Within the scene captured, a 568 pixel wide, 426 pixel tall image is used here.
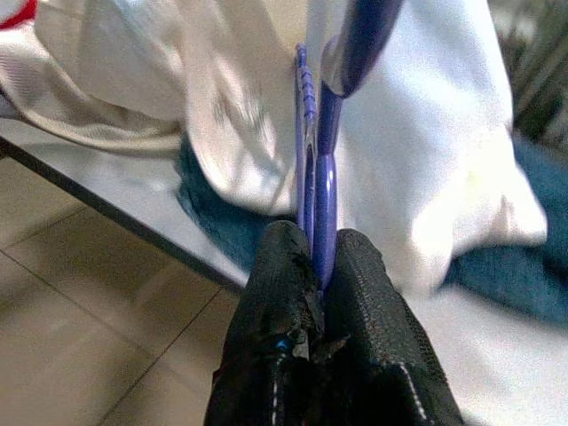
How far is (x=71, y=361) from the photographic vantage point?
2.744 ft

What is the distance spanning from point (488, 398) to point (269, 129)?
0.743 feet

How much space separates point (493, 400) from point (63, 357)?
3.048 feet

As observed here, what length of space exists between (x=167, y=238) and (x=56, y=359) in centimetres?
80.8

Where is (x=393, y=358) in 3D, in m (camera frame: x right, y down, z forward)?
(0.017, 0.023, 0.055)

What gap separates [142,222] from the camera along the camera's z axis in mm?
259

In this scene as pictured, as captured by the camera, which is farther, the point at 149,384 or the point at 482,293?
the point at 149,384

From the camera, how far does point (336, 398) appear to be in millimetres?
57

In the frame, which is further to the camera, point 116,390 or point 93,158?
point 116,390

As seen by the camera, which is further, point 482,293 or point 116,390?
point 116,390

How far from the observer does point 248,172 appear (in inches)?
10.20

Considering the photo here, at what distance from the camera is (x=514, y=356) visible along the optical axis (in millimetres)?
253

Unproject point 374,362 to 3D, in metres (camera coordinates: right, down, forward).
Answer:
(0.014, 0.023, 0.055)

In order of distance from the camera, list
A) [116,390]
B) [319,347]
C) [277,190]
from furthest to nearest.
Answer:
1. [116,390]
2. [277,190]
3. [319,347]

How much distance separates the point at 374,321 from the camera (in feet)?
0.197

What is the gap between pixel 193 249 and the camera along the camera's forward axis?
247 mm

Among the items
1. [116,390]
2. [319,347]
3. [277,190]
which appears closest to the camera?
[319,347]

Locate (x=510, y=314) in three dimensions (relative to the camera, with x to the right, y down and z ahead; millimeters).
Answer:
(185, 84, 287)

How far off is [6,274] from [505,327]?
112.4 centimetres

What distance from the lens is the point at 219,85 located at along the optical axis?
0.801 ft

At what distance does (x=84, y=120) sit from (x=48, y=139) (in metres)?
0.036

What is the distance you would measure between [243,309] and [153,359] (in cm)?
93.6

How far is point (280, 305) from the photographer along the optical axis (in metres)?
0.061
